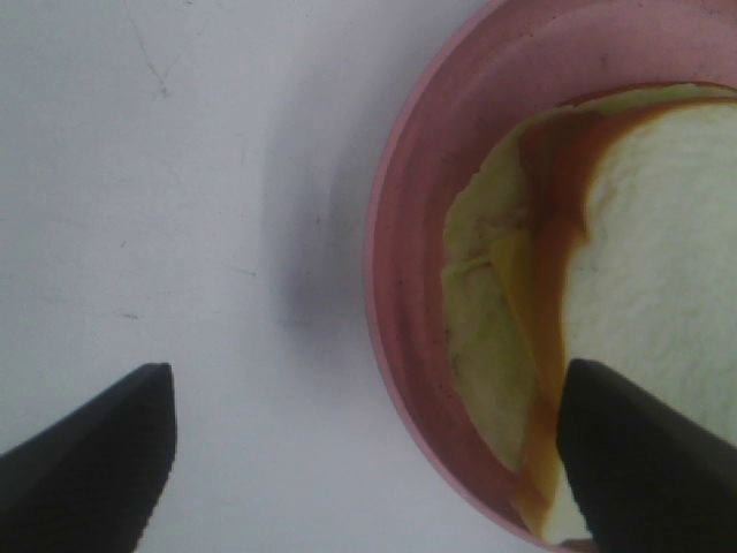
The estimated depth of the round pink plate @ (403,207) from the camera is 203 mm.
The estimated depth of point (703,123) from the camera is 177 mm.
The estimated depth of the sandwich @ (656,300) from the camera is 178 mm.
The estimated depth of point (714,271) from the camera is 181 mm.
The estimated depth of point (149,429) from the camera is 104 mm.
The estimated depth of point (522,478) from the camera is 188 mm.
